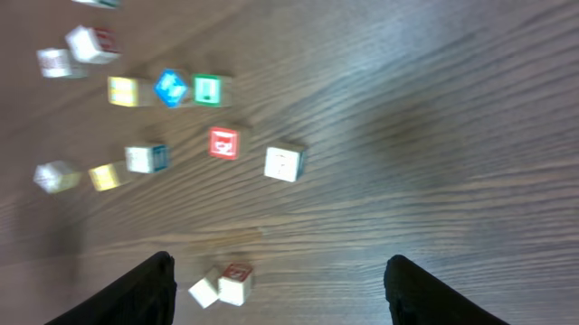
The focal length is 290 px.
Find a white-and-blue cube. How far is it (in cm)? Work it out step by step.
Position in the image: (147, 156)
Opposite edges: (147, 144), (147, 172)
Size in pixels = 172 - 144 = 28 px
Real size ~ 3.3 cm
Depth = focal length * real size / size in pixels = 290 * 3.3 / 28 = 34.2 cm
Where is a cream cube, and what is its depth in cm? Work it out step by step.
Position in the image: (57, 177)
Opposite edges: (53, 161), (61, 190)
Size in pixels = sqrt((61 - 53)**2 + (190 - 161)**2) = 30 px
Real size ~ 4.2 cm
Depth = focal length * real size / size in pixels = 290 * 4.2 / 30 = 40.6 cm
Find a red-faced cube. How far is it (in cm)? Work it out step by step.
Position in the image: (236, 280)
Opposite edges: (233, 303), (237, 263)
Size in pixels = sqrt((237 - 233)**2 + (303 - 263)**2) = 40 px
Real size ~ 4.6 cm
Depth = focal length * real size / size in pixels = 290 * 4.6 / 40 = 33.4 cm
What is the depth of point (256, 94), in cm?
30.5
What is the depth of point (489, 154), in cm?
24.9
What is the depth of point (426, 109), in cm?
25.7
